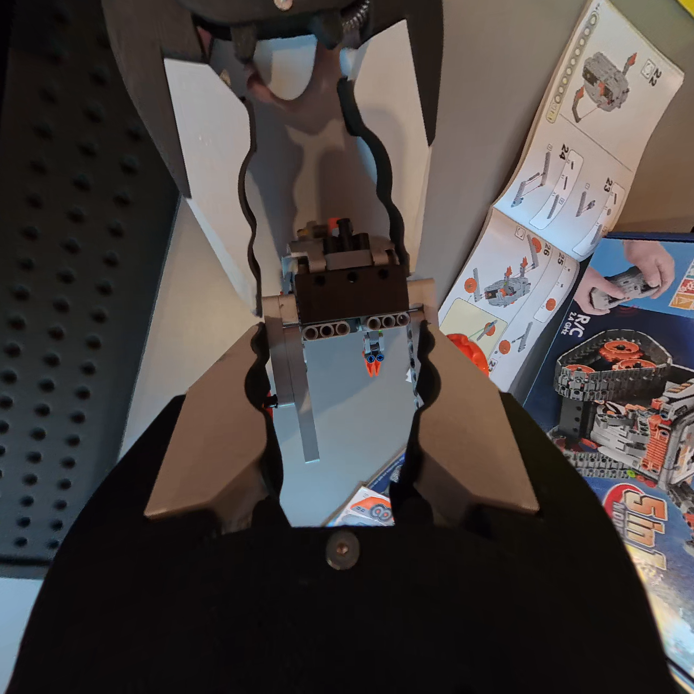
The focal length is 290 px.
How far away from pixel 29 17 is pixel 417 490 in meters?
0.318

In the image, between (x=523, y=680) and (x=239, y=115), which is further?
(x=239, y=115)

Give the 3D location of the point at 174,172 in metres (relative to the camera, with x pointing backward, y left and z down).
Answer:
(-0.110, 0.065, -0.066)

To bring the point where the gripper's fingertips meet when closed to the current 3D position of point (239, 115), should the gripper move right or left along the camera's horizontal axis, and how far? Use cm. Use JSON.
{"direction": "left", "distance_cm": 3.7}

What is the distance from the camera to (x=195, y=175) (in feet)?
0.367

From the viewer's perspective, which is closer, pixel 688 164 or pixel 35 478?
pixel 35 478

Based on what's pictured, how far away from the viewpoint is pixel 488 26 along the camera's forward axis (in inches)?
9.20

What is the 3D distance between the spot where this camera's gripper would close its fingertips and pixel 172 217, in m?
0.171

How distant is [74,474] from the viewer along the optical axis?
0.244m

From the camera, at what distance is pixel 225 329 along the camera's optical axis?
25.7 centimetres

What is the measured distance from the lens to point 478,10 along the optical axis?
229mm

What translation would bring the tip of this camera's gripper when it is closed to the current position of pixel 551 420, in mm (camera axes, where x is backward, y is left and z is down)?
(-144, -210, 89)

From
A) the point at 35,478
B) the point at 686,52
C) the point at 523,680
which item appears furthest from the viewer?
the point at 686,52

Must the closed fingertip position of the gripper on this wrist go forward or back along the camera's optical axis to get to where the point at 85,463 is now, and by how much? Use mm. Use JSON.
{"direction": "forward", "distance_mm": 90}

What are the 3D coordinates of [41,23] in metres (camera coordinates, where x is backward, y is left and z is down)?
(-0.170, 0.178, -0.189)

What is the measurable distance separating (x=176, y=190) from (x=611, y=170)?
385mm

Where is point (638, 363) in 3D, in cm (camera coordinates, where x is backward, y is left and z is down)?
(-25.2, -25.3, 1.4)

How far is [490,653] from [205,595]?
0.042 meters

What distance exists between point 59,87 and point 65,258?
0.336 ft

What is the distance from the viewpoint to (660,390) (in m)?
0.240

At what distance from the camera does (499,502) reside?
0.200ft

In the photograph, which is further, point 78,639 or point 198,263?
point 198,263

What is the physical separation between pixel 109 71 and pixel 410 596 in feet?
0.971

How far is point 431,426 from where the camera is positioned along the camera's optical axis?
78mm

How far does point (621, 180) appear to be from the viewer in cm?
28.1

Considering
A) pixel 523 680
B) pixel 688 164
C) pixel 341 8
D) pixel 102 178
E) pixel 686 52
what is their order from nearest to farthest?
pixel 523 680
pixel 341 8
pixel 102 178
pixel 686 52
pixel 688 164

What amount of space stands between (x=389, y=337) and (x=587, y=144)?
0.251 metres
